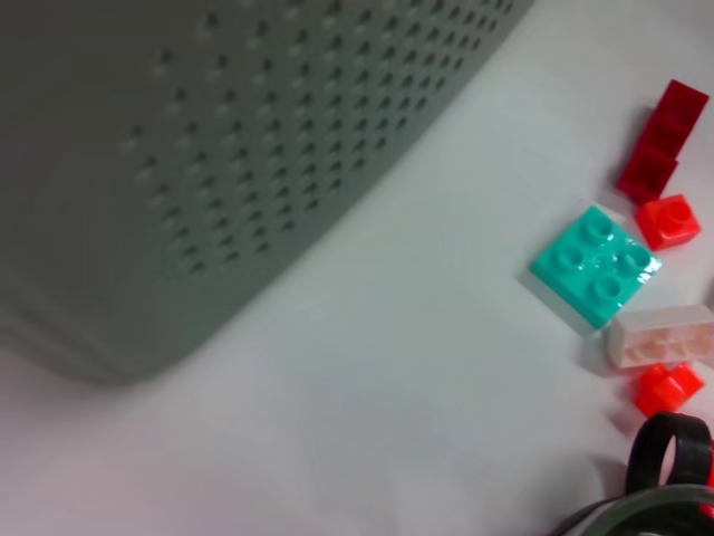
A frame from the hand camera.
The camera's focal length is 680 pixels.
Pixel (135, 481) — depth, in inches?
About 8.4 inches.
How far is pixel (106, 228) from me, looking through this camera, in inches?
About 5.2 inches.
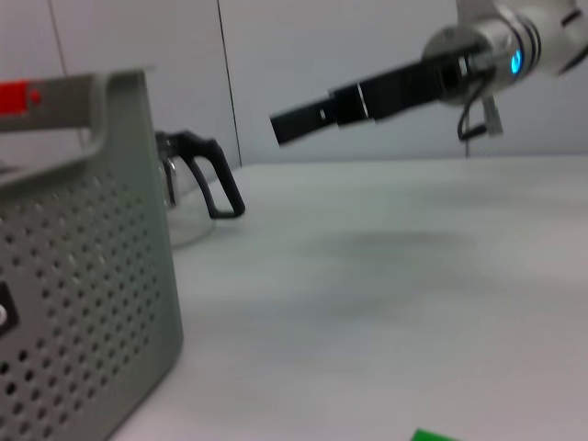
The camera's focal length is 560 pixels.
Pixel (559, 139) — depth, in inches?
About 31.8 inches.
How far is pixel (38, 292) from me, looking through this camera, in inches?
About 9.8 inches.
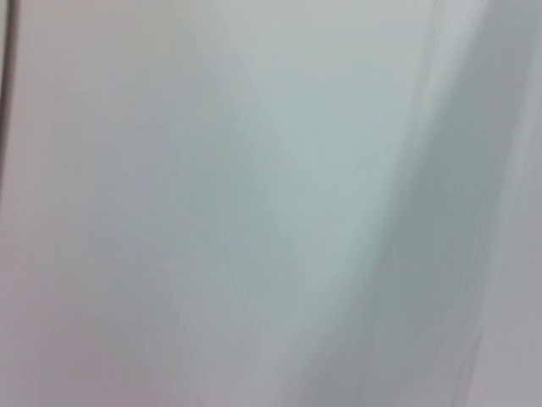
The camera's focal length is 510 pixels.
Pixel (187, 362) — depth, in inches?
About 15.7 inches.
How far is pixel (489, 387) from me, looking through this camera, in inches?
About 33.1 inches.
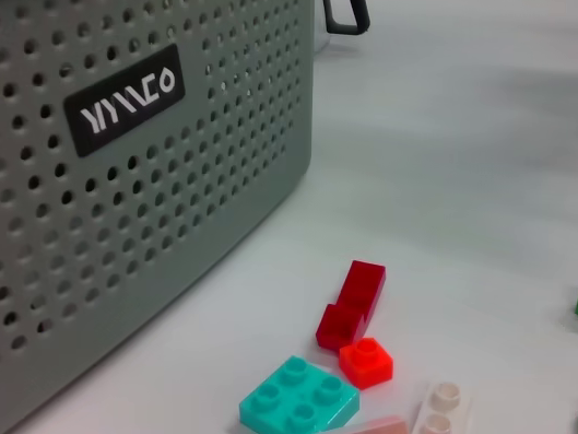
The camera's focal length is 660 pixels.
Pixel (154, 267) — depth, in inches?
About 10.7 inches.
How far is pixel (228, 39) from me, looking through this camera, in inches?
About 11.0 inches.
